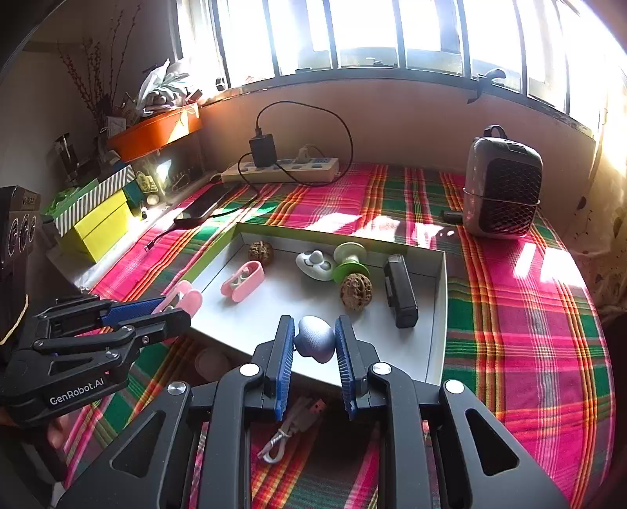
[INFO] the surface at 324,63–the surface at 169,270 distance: 20 inches
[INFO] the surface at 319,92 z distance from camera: 17 inches
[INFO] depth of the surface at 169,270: 12 inches
